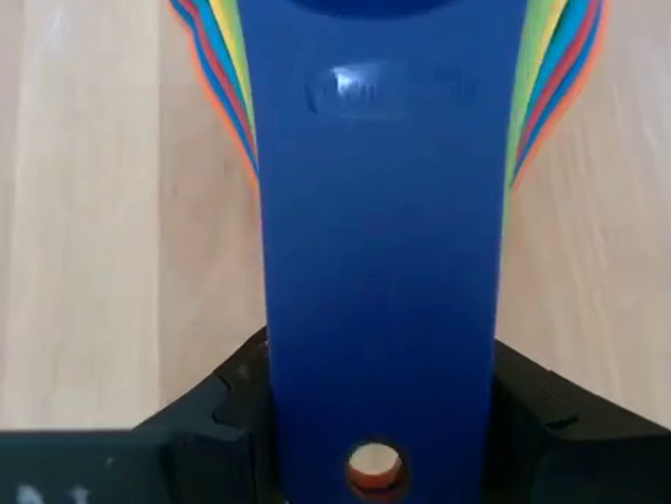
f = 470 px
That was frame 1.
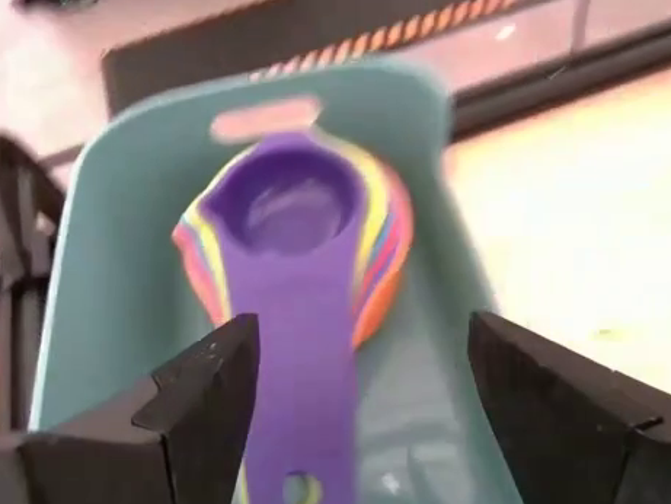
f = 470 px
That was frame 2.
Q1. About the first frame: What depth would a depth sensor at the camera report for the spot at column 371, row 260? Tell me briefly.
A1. About 7 cm from the camera.

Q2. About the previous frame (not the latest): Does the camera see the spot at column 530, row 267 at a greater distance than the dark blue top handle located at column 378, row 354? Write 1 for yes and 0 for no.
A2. 1

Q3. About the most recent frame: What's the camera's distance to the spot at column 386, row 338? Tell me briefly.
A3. Around 22 cm.

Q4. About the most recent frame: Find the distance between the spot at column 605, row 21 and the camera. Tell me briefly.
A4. Depth: 34 cm.

